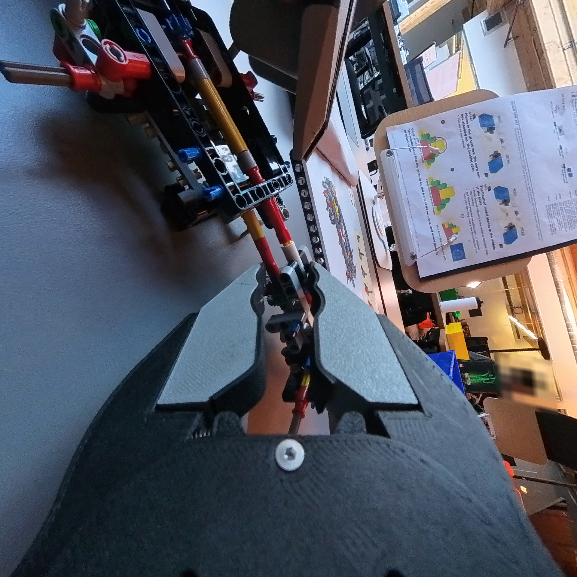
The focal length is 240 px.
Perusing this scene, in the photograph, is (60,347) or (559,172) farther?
(559,172)

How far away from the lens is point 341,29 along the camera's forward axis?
0.12 metres

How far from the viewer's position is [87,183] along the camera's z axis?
10.3 cm

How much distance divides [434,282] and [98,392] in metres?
0.51

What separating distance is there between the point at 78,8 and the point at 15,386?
0.411 ft

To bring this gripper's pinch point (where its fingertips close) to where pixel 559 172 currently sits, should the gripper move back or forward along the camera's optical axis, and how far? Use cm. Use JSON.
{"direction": "forward", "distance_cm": 30.0}

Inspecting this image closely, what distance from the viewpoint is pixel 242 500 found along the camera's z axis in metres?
0.04

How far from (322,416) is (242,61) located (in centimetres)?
33.5

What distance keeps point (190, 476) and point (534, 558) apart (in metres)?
0.06

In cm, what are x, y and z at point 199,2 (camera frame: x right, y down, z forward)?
(-6.9, -22.3, 18.9)

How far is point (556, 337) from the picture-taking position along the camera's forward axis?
4.87m

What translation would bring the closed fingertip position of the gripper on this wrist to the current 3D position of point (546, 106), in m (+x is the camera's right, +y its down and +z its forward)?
(0.478, -0.323, 0.295)

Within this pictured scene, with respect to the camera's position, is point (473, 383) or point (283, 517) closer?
point (283, 517)

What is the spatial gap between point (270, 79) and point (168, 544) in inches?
8.46

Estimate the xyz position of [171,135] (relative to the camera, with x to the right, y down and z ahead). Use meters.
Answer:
(-0.050, -0.066, 0.104)

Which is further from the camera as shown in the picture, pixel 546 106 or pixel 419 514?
pixel 546 106

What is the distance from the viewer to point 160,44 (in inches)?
3.77

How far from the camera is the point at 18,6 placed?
9.5 centimetres

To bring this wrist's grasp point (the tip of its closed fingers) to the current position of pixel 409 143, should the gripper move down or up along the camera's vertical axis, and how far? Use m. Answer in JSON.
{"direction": "up", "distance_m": 0.253}

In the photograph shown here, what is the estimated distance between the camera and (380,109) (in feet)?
6.91

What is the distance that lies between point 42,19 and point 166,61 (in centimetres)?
5.8

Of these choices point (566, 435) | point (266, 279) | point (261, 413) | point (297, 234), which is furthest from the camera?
point (566, 435)

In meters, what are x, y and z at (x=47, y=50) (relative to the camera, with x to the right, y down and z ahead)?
(-0.100, -0.099, 0.100)

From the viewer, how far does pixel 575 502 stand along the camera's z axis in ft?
13.30

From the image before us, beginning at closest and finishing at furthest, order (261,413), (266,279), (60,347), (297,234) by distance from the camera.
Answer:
(60,347), (266,279), (261,413), (297,234)

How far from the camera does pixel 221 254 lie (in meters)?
0.16

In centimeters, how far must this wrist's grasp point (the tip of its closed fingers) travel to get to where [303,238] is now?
11.3
